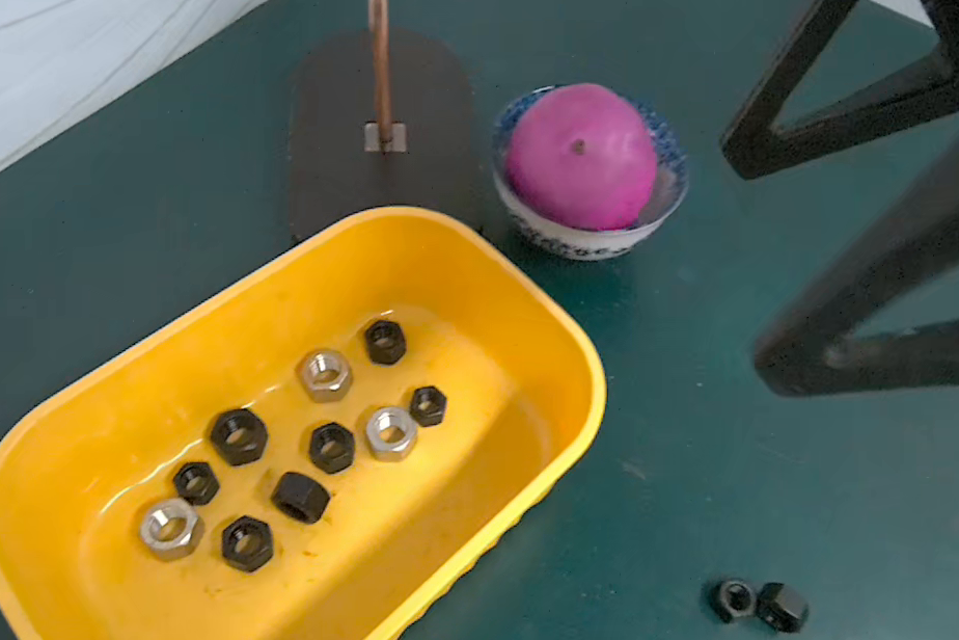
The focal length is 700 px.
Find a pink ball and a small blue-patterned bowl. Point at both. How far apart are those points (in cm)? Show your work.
Pink ball: pixel (580, 163), depth ≈ 36.1 cm
Small blue-patterned bowl: pixel (587, 245), depth ≈ 38.1 cm
Gap across the image ≈ 3.5 cm
Depth gap = 38.1 - 36.1 = 2.0 cm
Total distance = √(gap across the image² + depth gap²) = √(3.5² + 2.0²) = 4.0 cm
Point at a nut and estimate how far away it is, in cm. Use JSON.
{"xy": [248, 535], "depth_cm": 32.6}
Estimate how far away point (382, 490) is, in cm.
34.6
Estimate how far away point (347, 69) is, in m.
0.47
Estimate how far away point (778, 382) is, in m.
0.16
